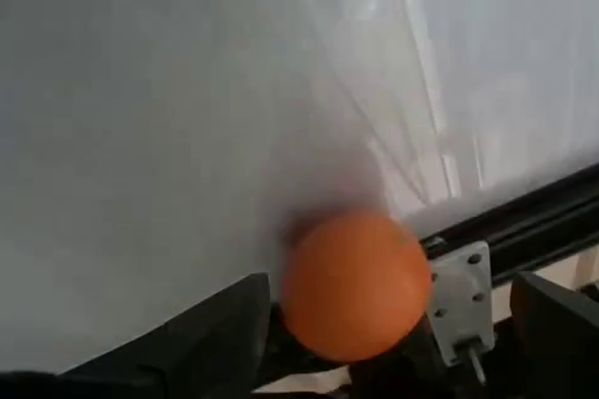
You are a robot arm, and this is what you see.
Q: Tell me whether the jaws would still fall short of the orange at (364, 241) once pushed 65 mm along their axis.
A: Yep
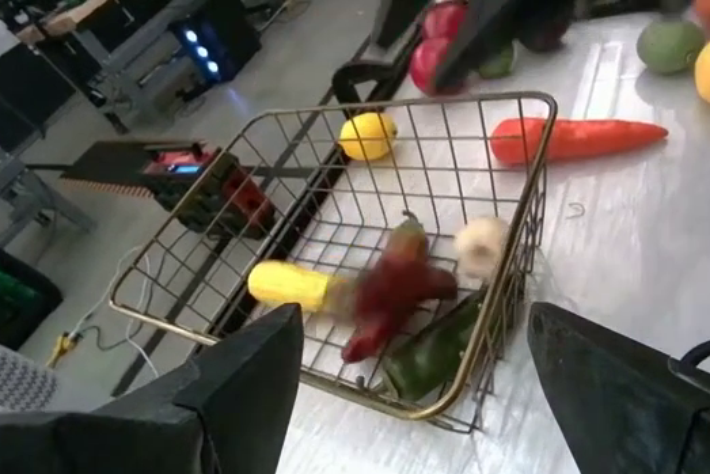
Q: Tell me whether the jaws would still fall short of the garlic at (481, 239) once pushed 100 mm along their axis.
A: Yep
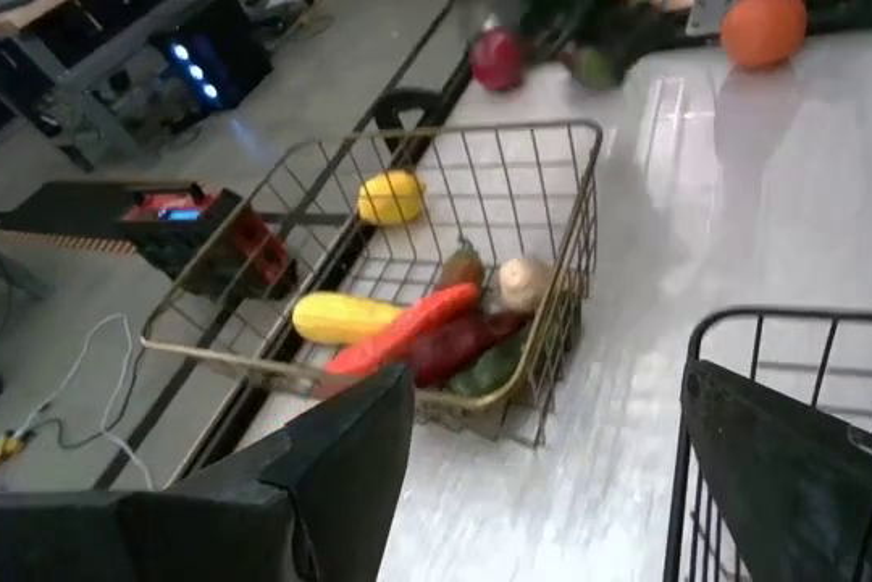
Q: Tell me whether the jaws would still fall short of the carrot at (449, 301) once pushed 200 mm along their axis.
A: Yep
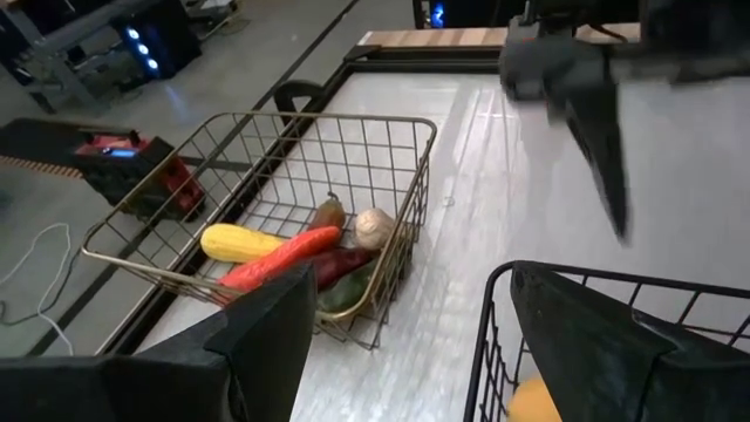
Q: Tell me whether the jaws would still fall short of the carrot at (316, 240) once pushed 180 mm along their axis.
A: Yep
